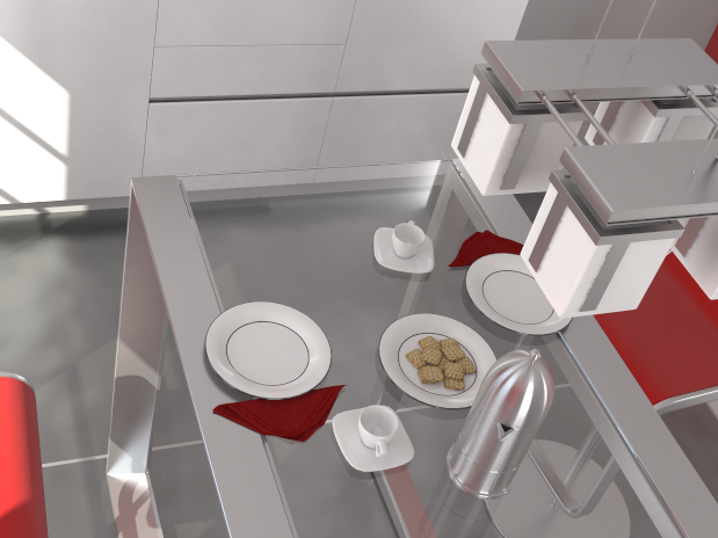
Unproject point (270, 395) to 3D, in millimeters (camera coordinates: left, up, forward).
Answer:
(143, -204, 1671)

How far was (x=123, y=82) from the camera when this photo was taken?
2.99 m

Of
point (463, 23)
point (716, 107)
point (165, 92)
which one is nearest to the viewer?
point (716, 107)

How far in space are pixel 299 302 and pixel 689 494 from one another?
728 mm

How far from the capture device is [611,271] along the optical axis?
1.07 metres

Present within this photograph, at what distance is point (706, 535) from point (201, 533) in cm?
135

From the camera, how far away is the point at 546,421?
1.78 m

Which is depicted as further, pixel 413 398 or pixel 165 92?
pixel 165 92

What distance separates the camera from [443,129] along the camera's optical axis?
3.57 meters

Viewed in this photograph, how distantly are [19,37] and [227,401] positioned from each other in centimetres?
157

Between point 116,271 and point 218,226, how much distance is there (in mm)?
1332

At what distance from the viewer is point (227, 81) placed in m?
3.11

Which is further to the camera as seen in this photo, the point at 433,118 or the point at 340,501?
the point at 433,118

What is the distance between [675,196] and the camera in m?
1.04

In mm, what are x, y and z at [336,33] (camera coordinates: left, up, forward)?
(68, 724, 3119)

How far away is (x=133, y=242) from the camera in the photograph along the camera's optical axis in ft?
6.91

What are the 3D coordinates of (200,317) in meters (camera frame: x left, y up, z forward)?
(0.28, -0.08, 1.78)

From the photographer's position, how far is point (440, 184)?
2.19 meters

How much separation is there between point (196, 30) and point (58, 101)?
455mm

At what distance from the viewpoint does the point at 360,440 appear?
5.44 ft

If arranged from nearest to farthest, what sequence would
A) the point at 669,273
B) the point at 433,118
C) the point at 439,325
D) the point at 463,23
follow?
1. the point at 439,325
2. the point at 669,273
3. the point at 463,23
4. the point at 433,118

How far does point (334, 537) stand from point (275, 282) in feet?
1.71

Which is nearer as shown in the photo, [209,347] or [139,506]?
[209,347]
